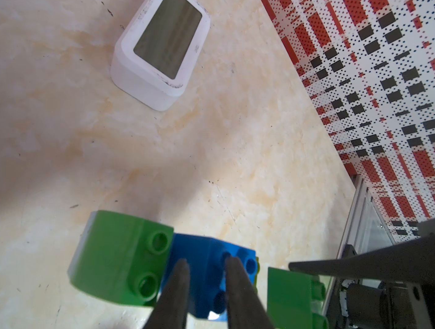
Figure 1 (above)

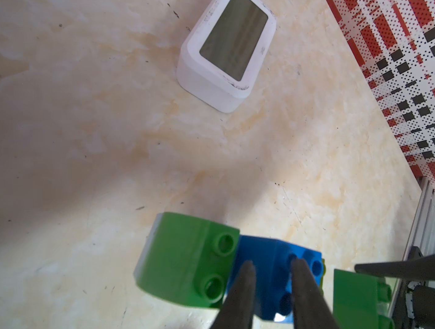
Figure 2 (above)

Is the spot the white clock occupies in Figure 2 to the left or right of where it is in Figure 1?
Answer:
right
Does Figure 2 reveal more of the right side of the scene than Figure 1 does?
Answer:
no
